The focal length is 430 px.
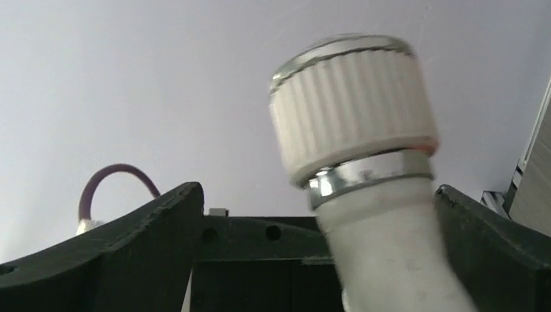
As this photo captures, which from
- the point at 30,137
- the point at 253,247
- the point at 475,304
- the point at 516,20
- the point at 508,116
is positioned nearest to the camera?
the point at 475,304

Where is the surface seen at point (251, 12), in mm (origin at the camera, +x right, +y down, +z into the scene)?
(-33, -206, 621)

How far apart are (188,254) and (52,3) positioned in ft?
2.05

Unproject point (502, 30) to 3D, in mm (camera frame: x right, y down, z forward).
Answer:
(335, -185, 597)

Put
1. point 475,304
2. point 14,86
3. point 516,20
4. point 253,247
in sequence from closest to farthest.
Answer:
point 475,304 < point 253,247 < point 516,20 < point 14,86

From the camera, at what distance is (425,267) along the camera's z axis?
4.19 inches

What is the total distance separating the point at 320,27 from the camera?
62.3 cm

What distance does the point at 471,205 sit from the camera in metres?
0.12

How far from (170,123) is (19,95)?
235 mm

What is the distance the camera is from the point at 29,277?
3.00 inches

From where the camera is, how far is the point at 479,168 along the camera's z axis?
717 mm

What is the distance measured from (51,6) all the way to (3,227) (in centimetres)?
45.6

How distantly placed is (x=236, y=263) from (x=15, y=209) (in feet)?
2.55

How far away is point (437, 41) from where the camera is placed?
616 mm

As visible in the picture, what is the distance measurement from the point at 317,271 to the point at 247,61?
19.14 inches

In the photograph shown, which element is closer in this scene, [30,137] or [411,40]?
[411,40]

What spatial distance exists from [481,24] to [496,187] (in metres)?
0.30

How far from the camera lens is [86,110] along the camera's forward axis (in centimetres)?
72.5

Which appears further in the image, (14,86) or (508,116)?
(14,86)

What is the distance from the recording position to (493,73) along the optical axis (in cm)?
63.1

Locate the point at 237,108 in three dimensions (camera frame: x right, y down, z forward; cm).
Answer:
(-5.8, -7.6, 70.1)

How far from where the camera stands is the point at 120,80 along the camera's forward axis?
27.31 inches

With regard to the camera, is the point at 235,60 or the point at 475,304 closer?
the point at 475,304
